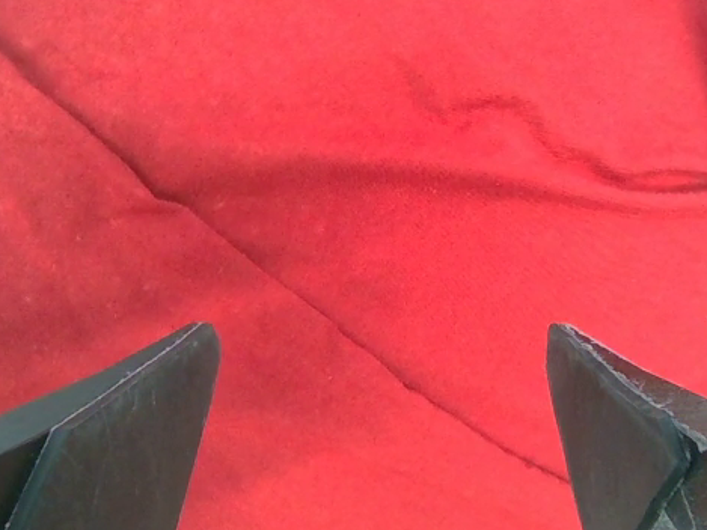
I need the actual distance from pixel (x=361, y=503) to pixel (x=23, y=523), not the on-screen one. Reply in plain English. Pixel (x=361, y=503) and pixel (x=23, y=523) are 20.3 centimeters apart.
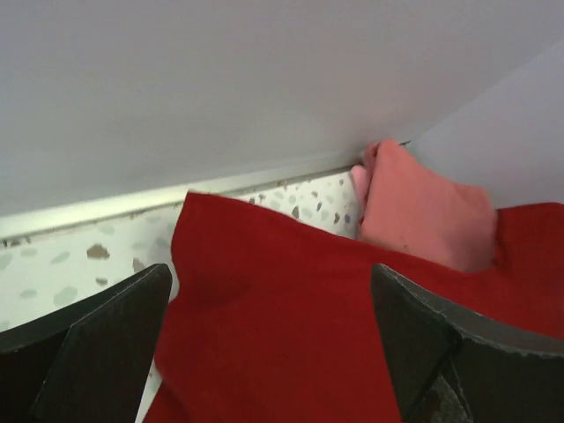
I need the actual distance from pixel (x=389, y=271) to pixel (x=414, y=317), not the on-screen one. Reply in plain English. Pixel (x=389, y=271) and pixel (x=414, y=317) are 3.2 centimeters apart.
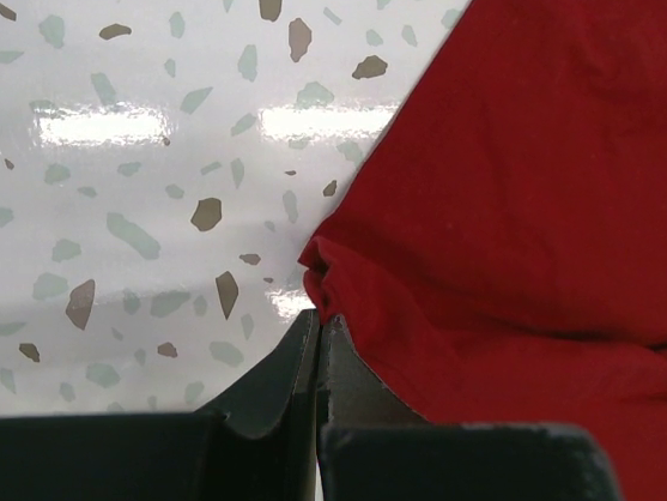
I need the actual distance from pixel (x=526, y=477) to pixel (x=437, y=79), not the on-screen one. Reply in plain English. Pixel (x=526, y=477) and pixel (x=437, y=79) are 25.2 centimeters apart.
